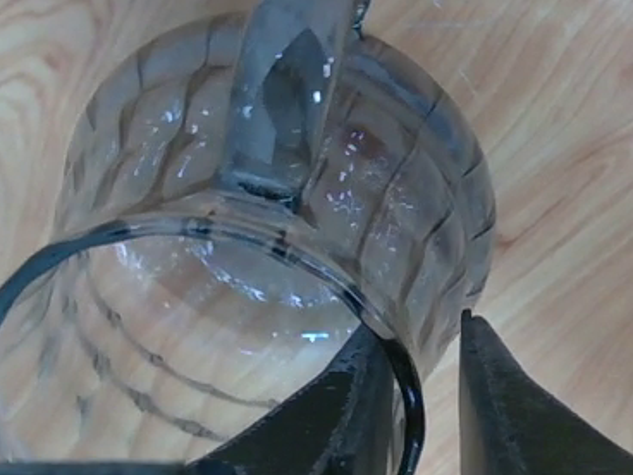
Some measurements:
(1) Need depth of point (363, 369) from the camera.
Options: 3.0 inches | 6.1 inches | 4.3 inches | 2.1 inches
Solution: 4.3 inches
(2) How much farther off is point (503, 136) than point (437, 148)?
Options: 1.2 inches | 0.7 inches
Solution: 1.2 inches
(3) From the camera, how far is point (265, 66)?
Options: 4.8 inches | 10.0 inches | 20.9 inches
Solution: 4.8 inches
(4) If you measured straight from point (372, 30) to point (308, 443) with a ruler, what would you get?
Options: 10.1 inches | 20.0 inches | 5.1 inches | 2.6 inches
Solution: 5.1 inches
